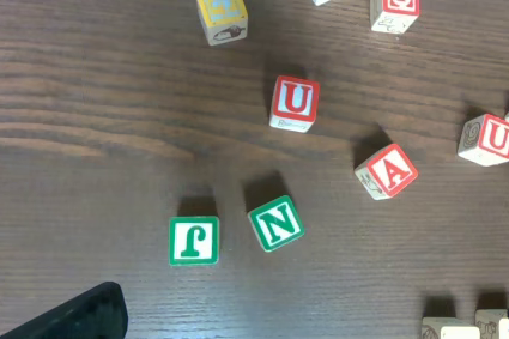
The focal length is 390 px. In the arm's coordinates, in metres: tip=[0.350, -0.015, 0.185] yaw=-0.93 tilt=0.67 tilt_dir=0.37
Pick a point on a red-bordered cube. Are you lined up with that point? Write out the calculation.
Red-bordered cube: pixel (296, 91)
Where the gripper would land, going straight down: (255, 260)
Offset right in the image: about 0.021 m
Offset up in the image: about 0.119 m
Image right, in the arm's axes = (cos(yaw), sin(yaw)) = (cos(-0.93), sin(-0.93)) = (0.598, -0.802)
Image up, in the arm's axes = (-sin(yaw), cos(yaw)) = (0.802, 0.598)
Move = offset right * image right + offset up * image up = 0.021 * (0.598, -0.802) + 0.119 * (0.802, 0.598) = (0.108, 0.054) m
Target = tip + move = (0.350, -0.015) + (0.108, 0.054) = (0.458, 0.039) m
Length of the move = sqrt(0.108^2 + 0.054^2) = 0.121 m
Lined up (within 0.02 m)? 0.121 >= 0.02, so no
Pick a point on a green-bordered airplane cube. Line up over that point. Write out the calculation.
Green-bordered airplane cube: pixel (276, 221)
Where the gripper would land, going straight down: (255, 260)
Offset right in the image: about 0.010 m
Offset up in the image: about 0.027 m
Image right, in the arm's axes = (cos(yaw), sin(yaw)) = (cos(-0.93), sin(-0.93)) = (0.598, -0.802)
Image up, in the arm's axes = (-sin(yaw), cos(yaw)) = (0.802, 0.598)
Move = offset right * image right + offset up * image up = 0.010 * (0.598, -0.802) + 0.027 * (0.802, 0.598) = (0.028, 0.008) m
Target = tip + move = (0.350, -0.015) + (0.028, 0.008) = (0.378, -0.007) m
Length of the move = sqrt(0.028^2 + 0.008^2) = 0.029 m
Lined up before the move (within 0.02 m)? 0.029 >= 0.02, so no
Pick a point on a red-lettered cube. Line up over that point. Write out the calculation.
Red-lettered cube: pixel (387, 173)
Where the gripper would land, going straight down: (255, 260)
Offset right in the image: about 0.089 m
Offset up in the image: about 0.064 m
Image right, in the arm's axes = (cos(yaw), sin(yaw)) = (cos(-0.93), sin(-0.93)) = (0.598, -0.802)
Image up, in the arm's axes = (-sin(yaw), cos(yaw)) = (0.802, 0.598)
Move = offset right * image right + offset up * image up = 0.089 * (0.598, -0.802) + 0.064 * (0.802, 0.598) = (0.105, -0.033) m
Target = tip + move = (0.350, -0.015) + (0.105, -0.033) = (0.455, -0.048) m
Length of the move = sqrt(0.105^2 + (-0.033)^2) = 0.110 m
Lined up before the move (within 0.02 m)? 0.110 >= 0.02, so no
